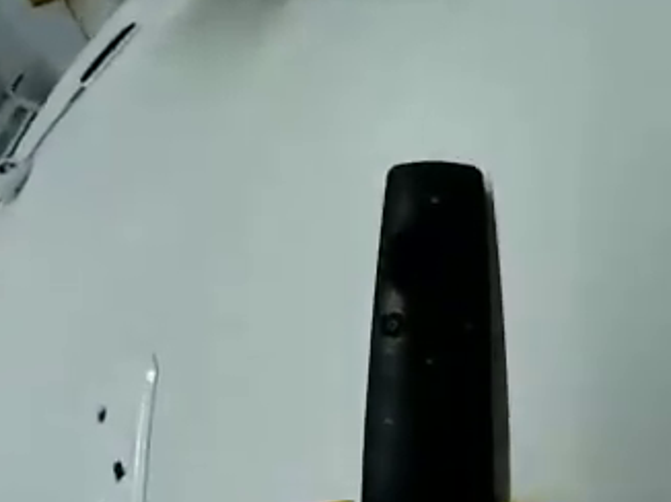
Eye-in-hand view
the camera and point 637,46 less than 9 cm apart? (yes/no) no
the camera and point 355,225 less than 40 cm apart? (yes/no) yes
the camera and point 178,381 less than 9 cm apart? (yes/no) no
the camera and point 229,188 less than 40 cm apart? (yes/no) yes
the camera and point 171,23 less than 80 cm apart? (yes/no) yes
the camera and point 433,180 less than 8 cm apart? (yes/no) no
